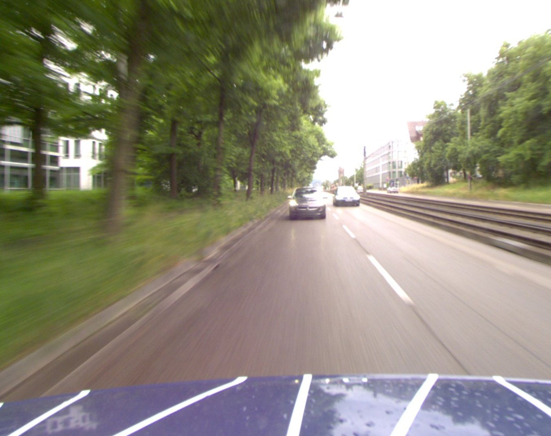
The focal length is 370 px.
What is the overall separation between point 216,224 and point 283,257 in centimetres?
282

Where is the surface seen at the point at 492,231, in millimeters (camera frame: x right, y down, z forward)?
(7603, 458, 12292)

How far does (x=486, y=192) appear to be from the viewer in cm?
3638

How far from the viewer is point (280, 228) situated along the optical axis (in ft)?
47.8

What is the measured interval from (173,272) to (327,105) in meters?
16.8

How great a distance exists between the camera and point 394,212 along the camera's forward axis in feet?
61.5

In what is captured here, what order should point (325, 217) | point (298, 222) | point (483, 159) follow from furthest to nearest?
point (483, 159) > point (325, 217) > point (298, 222)

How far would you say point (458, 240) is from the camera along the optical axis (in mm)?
10060

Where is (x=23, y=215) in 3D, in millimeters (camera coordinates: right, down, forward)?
(-8922, -122, 14292)

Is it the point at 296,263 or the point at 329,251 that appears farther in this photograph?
the point at 329,251

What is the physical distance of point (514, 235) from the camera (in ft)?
35.9

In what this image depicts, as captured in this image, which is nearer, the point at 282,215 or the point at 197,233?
the point at 197,233

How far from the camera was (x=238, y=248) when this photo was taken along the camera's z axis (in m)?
10.1

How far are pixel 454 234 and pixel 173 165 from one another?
2246 centimetres

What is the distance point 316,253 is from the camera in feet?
29.5

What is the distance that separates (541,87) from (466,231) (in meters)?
29.6

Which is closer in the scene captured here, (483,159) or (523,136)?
(523,136)

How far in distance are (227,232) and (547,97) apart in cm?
3866

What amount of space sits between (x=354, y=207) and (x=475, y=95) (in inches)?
1287

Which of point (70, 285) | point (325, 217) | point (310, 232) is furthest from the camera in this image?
point (325, 217)

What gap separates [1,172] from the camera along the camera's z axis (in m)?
33.6

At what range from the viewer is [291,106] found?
18.7m

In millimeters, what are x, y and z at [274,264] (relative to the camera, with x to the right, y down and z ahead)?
(27, 972, 8111)
